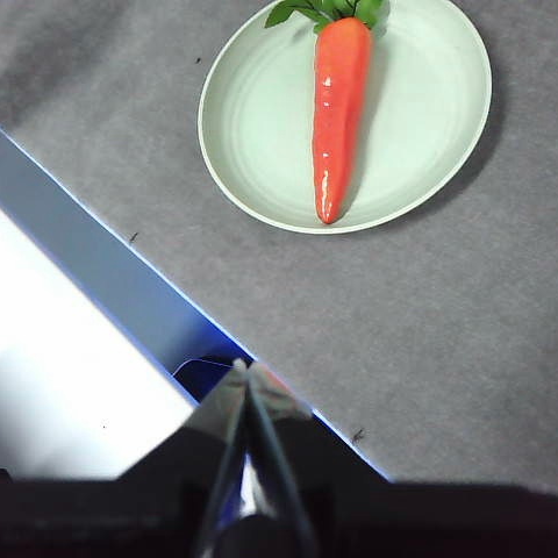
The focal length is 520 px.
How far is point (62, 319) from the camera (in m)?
0.429
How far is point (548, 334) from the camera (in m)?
0.305
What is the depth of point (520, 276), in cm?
31.7
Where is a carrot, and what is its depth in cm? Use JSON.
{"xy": [344, 22], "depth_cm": 35.2}
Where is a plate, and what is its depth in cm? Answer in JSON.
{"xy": [429, 87], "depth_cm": 36.4}
